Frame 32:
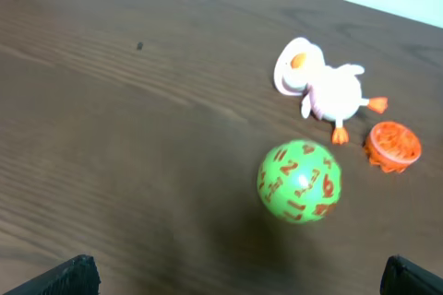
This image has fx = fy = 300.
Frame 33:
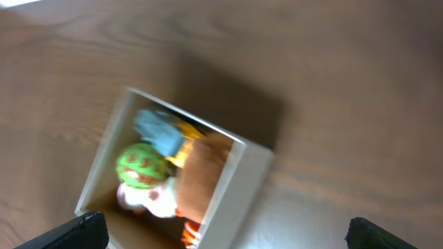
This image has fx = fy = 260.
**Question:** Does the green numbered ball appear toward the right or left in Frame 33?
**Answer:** left

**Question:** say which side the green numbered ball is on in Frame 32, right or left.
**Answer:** right

